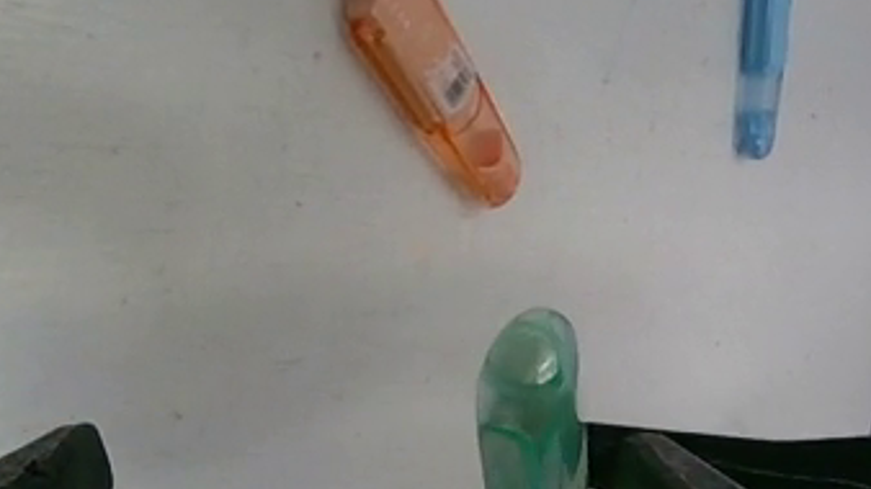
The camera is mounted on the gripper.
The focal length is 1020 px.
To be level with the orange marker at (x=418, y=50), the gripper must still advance 15.1cm.
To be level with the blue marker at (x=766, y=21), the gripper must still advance 29.6cm.
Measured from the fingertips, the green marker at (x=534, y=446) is 2.6cm away.
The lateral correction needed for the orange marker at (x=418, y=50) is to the right.
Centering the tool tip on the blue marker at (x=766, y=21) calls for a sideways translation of 16.2cm right.
